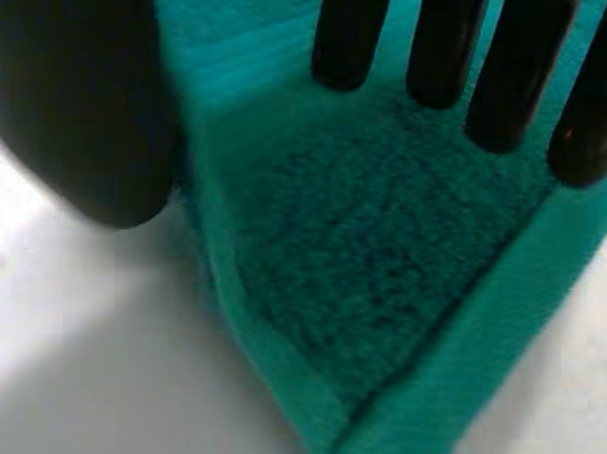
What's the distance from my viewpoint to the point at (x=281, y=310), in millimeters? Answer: Roughly 115 millimeters.
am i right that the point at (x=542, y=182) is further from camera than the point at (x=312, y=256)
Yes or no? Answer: Yes
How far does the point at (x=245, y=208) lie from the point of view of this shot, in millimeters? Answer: About 129 millimeters.
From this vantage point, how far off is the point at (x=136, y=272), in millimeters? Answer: It's about 117 millimeters away.
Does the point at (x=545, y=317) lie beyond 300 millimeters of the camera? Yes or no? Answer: No
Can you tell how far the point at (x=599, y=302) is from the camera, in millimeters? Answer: 141 millimeters or so.
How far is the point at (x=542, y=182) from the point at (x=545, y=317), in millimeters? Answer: About 41 millimeters apart.
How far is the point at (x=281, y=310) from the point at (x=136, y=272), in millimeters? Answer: About 26 millimeters.
